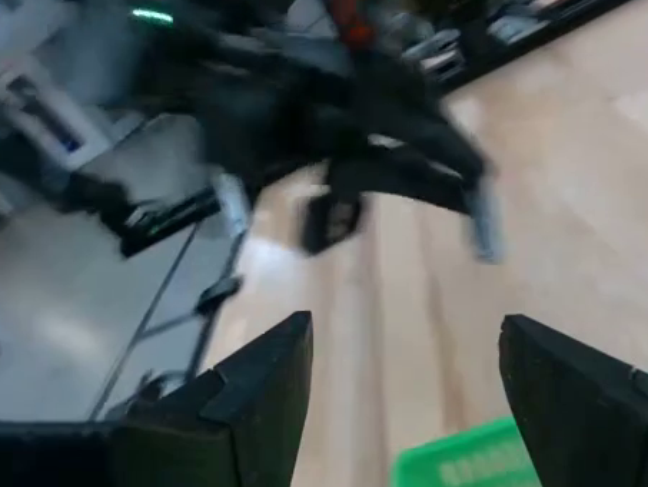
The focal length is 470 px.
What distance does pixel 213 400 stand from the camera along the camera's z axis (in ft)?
0.211

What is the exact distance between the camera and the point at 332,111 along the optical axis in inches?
9.67

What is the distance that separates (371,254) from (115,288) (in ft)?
10.258

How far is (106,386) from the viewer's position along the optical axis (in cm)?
225.1

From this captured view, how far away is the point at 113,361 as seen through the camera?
239.9 centimetres

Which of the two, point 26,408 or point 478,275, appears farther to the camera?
point 26,408

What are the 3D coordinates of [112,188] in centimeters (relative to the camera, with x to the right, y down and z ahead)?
(-31.9, -8.3, 72.1)

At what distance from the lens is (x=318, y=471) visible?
0.893ft

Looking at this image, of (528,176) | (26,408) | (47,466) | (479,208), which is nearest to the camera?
(47,466)

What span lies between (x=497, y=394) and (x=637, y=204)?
16.2 centimetres

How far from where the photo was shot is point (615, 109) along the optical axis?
0.374 meters

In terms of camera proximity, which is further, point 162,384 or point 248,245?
point 248,245

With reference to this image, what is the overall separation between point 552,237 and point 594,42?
306mm

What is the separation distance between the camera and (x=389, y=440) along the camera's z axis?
26.1 centimetres

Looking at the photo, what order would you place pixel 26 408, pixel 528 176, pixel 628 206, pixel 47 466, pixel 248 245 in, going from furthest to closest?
pixel 26 408 > pixel 248 245 > pixel 528 176 > pixel 628 206 > pixel 47 466

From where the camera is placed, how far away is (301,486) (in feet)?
0.891

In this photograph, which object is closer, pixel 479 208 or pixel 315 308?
pixel 479 208

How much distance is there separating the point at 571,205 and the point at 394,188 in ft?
0.506

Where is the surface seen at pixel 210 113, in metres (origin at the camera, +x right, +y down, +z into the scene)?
(-0.054, -0.062, 0.227)

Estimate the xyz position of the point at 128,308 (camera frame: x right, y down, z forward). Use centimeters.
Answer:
(-116.0, 38.9, 281.6)

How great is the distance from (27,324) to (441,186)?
13.332ft

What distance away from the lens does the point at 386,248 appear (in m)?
0.405

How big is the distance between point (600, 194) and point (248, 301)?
12.77 inches
